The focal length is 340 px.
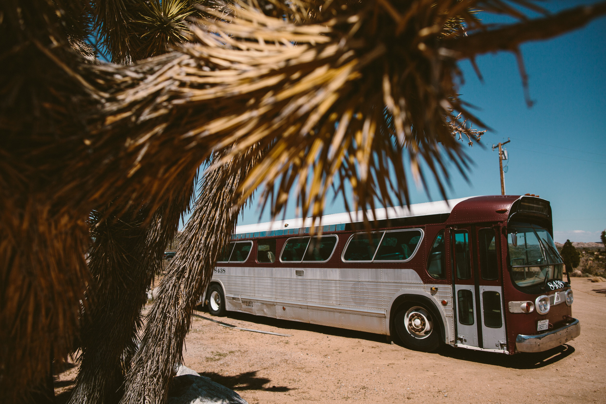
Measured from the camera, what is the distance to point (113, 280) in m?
3.31

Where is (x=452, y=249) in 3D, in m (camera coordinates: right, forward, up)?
(2.86, 6.44, -0.92)

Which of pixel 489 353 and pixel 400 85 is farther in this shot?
pixel 489 353

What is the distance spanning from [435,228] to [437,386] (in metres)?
2.91

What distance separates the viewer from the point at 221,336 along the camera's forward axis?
8.54 meters

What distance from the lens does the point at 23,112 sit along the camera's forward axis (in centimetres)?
92

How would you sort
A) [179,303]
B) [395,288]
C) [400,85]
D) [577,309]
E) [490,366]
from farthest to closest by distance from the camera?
[577,309] > [395,288] > [490,366] > [179,303] > [400,85]

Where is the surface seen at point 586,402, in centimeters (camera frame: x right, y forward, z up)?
(361, 431, -257)

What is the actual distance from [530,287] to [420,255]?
189 centimetres

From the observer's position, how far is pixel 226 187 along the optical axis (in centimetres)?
267

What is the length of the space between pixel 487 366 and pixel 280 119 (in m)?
6.66

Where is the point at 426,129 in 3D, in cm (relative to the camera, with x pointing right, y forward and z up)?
(39, 106, 23)

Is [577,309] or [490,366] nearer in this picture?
[490,366]

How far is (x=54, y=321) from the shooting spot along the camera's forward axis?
3.51 ft

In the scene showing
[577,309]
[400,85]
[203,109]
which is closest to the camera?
[400,85]

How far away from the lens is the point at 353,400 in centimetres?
467

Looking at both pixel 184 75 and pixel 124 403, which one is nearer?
pixel 184 75

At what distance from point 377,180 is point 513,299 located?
585 centimetres

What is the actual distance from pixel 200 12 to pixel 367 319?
259 inches

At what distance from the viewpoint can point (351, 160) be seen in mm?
963

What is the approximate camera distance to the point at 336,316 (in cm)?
802

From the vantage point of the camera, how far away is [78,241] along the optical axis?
3.66 feet

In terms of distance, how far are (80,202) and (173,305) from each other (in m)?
1.91
